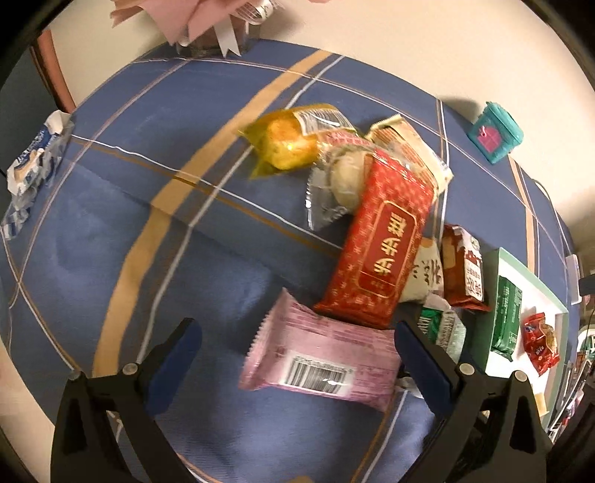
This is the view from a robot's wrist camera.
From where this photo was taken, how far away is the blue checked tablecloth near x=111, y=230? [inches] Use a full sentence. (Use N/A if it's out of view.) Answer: Judging by eye, the blue checked tablecloth near x=111, y=230 is 6.0 in from the camera.
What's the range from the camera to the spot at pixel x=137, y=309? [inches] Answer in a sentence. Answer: The distance from the camera to the spot at pixel x=137, y=309 comes out to 5.4 in.
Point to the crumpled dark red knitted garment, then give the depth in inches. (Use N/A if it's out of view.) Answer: N/A
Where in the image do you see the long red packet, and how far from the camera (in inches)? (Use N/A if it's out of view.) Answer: x=383, y=237, 5.4 in
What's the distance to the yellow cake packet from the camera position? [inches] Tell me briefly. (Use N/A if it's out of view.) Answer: The depth of the yellow cake packet is 6.2 in.
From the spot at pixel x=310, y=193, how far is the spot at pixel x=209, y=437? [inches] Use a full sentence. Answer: Between the spot at pixel x=310, y=193 and the spot at pixel x=209, y=437, the distance is 7.5 in.
